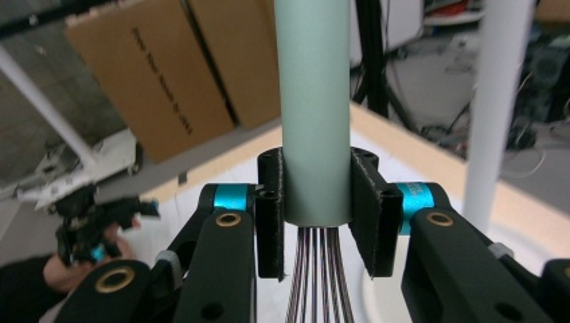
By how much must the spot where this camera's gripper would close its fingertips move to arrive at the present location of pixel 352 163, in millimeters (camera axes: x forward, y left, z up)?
(-15, -14, 6)

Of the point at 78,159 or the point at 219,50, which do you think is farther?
the point at 78,159

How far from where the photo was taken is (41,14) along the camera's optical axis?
36.80 inches

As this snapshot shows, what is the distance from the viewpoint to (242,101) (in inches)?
78.82

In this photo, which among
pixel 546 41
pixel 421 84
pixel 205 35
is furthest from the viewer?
pixel 421 84

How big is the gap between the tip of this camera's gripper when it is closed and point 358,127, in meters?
0.56

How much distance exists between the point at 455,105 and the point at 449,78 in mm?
323

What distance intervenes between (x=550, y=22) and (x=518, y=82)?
92.3 centimetres

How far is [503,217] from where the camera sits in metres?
0.38

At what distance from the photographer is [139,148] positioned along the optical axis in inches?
93.72

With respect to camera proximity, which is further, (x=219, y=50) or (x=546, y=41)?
(x=219, y=50)

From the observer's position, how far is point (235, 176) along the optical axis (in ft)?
1.96

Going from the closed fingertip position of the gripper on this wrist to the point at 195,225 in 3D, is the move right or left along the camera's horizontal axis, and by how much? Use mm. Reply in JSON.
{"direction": "left", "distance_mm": 32}

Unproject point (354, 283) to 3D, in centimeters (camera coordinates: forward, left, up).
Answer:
(35.6, -8.5, -15.0)

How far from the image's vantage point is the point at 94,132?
268.5cm

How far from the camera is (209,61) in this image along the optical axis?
6.308ft

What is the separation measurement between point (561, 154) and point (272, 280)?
144.2cm

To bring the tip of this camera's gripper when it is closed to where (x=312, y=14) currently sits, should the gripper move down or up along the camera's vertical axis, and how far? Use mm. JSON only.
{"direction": "up", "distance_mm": 49}

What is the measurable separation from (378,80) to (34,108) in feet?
8.25

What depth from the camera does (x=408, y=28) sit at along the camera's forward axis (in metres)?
2.25

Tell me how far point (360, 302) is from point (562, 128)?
1.55 meters

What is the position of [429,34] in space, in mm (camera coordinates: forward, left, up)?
(2486, -1239, 1084)

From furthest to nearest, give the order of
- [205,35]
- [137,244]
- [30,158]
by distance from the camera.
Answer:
1. [30,158]
2. [205,35]
3. [137,244]

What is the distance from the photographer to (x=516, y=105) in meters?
1.42

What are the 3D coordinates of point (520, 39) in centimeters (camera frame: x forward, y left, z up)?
(14.2, -11.5, 5.9)

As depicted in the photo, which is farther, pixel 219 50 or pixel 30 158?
pixel 30 158

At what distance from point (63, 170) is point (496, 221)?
8.809 feet
